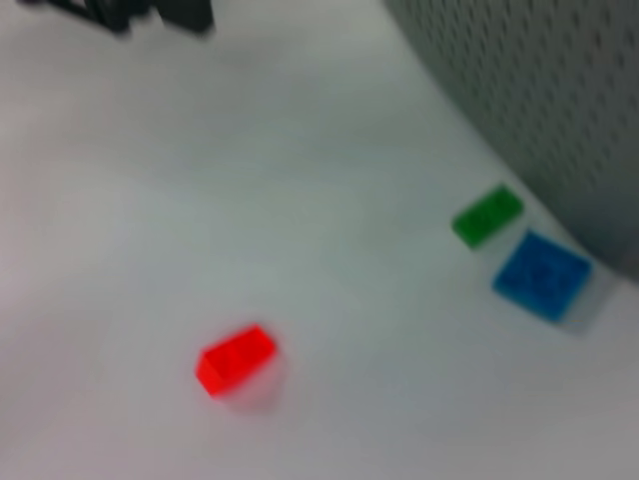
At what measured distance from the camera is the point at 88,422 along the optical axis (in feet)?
0.92

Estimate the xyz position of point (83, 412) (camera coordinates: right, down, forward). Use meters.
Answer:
(-0.112, 0.079, 0.282)

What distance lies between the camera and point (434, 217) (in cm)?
29.9

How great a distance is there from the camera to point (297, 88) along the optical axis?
34.3 cm

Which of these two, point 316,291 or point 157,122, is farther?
point 157,122

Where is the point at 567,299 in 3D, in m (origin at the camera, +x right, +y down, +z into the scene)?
(0.106, 0.025, 0.267)

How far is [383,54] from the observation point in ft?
1.13

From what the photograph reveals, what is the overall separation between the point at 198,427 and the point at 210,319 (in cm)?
5.0

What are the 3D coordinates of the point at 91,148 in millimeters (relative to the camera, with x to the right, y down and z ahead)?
(-133, -53, 346)

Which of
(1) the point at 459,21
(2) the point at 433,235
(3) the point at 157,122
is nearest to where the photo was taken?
(1) the point at 459,21

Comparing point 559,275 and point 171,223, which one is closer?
point 559,275

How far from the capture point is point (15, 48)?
389 millimetres

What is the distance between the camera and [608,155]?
216mm

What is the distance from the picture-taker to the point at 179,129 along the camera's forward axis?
13.50 inches

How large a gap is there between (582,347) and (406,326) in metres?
0.08

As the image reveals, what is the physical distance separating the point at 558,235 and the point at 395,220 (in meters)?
0.08

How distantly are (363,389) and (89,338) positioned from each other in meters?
0.14

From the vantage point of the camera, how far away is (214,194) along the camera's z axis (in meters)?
0.32

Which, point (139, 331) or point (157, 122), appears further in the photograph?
point (157, 122)

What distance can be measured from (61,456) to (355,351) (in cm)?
14.1

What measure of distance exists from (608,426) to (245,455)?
153mm

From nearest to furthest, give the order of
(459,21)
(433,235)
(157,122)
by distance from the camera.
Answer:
(459,21), (433,235), (157,122)

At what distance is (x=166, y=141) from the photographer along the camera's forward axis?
341 mm
